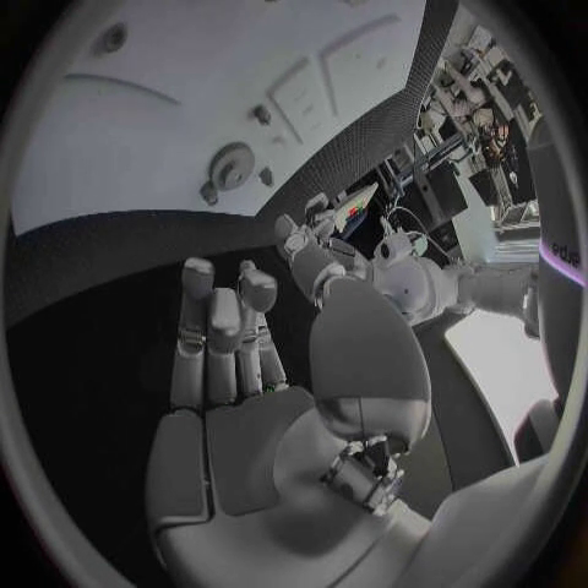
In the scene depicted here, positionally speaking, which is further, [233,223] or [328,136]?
[233,223]

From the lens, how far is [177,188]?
0.149 meters

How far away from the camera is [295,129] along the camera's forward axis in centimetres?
18.0

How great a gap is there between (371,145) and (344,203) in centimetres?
105.2

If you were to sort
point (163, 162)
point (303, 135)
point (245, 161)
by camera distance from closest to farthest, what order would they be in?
point (163, 162) < point (245, 161) < point (303, 135)

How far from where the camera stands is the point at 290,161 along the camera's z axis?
0.250 meters

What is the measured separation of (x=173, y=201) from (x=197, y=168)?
0.047 metres

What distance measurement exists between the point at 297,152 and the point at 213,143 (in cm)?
15.0

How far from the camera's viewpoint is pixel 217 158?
0.151 meters

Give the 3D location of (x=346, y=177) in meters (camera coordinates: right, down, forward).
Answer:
(0.184, -0.301, 0.467)

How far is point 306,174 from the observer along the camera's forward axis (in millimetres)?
330

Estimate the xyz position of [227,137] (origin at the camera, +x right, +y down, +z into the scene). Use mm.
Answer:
(-66, -133, 140)

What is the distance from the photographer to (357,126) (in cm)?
24.6

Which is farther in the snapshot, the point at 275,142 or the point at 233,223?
the point at 233,223

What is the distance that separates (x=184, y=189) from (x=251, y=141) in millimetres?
93

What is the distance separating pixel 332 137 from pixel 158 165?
0.276 meters

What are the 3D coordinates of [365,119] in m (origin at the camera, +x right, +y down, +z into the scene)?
(0.149, -0.271, 0.233)

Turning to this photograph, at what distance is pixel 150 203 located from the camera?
0.442 ft

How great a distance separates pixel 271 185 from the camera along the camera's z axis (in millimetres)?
236

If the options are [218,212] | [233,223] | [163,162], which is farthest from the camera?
[233,223]

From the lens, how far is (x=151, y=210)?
145 millimetres

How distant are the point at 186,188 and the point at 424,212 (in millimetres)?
1410
